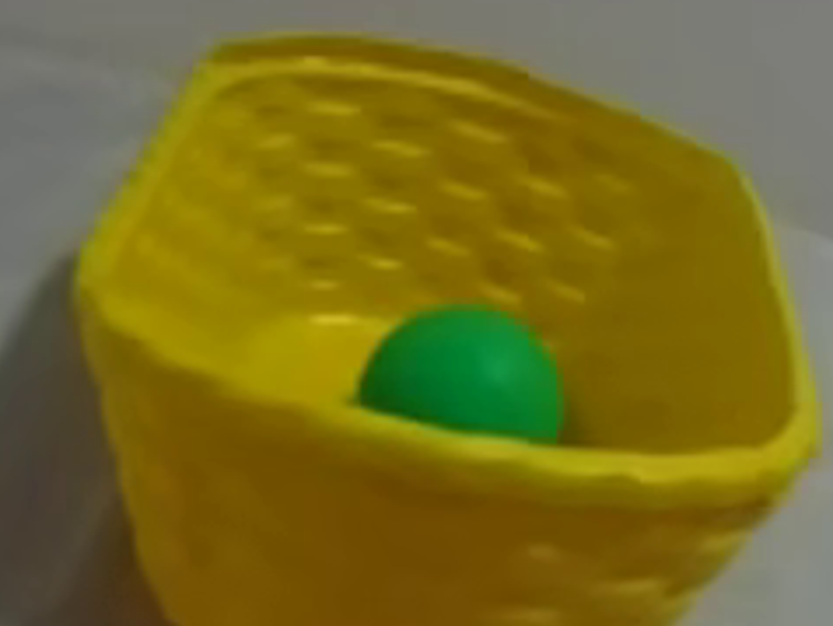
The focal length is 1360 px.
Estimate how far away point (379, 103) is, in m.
0.478
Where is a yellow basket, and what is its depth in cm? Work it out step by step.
Position in the image: (428, 578)
Endpoints: (86, 257), (752, 524)
Size in pixels = sqrt((752 - 86)**2 + (524 - 257)**2) = 718 px
Real size ~ 17.8 cm
Depth = focal length * real size / size in pixels = 1360 * 17.8 / 718 = 33.7 cm
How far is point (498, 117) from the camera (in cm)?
48.0
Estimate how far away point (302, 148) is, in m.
0.480
